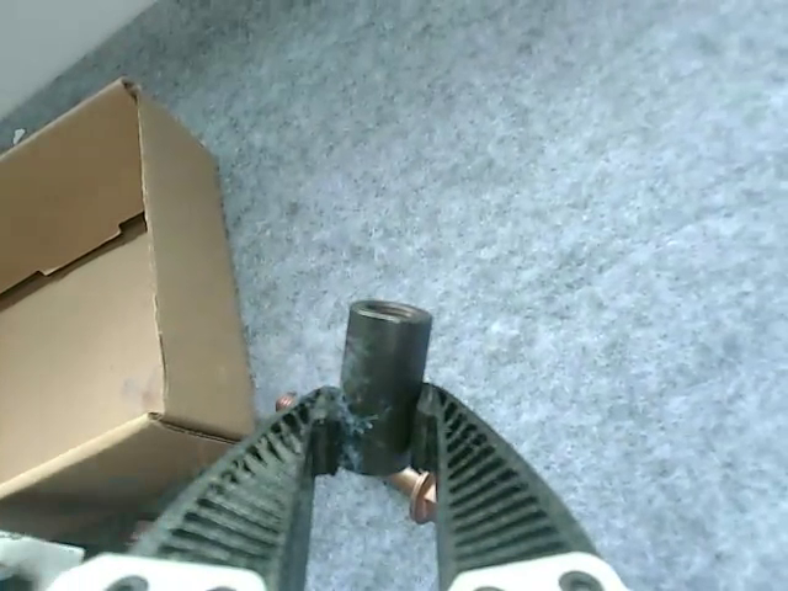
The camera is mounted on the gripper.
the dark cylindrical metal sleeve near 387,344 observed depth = 4 inches
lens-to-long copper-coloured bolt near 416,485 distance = 6 inches
